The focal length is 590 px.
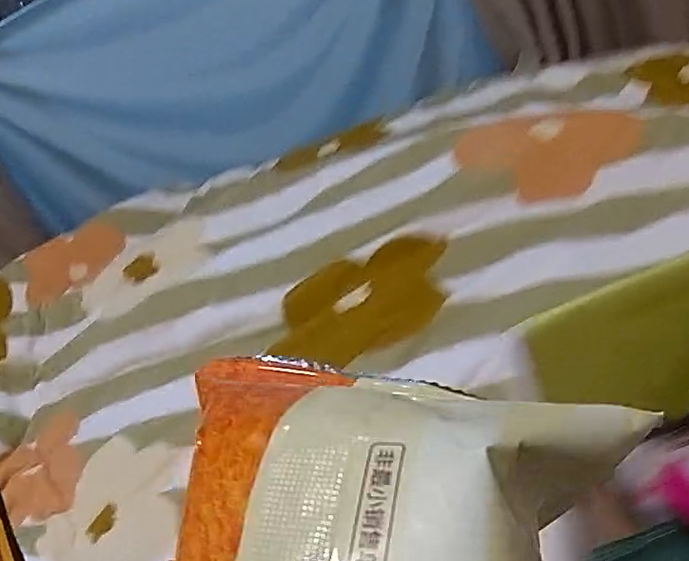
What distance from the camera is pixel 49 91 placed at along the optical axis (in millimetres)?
1314

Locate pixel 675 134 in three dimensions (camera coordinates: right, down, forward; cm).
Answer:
(50.4, -25.7, 79.4)

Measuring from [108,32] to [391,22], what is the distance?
66.6 centimetres

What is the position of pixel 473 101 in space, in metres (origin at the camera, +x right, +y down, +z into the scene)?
(0.248, -0.364, 1.106)

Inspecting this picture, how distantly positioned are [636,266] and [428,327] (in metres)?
0.28

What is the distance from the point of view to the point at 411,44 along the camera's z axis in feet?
4.44

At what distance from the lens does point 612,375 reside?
11.07 inches

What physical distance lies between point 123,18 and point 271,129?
1.570ft

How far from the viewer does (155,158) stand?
1.47 meters

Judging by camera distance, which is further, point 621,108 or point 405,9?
point 405,9

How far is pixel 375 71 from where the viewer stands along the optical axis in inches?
54.79

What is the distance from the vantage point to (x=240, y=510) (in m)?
0.09

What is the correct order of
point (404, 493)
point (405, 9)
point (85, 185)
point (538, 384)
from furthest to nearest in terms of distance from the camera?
point (85, 185) > point (405, 9) > point (538, 384) > point (404, 493)

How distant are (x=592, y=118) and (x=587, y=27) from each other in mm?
520

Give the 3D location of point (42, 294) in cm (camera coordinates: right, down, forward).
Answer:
(-63.2, 0.0, 111.9)

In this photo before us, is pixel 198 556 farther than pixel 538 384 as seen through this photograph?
No

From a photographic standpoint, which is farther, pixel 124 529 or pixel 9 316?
pixel 9 316

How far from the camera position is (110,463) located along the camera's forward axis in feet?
2.58

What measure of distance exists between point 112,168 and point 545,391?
1.44 metres

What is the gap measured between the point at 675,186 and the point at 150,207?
104.2 centimetres

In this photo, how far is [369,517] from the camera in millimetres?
81

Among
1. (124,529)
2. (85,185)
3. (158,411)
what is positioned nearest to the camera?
(124,529)

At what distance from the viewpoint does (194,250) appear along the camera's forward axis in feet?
3.40
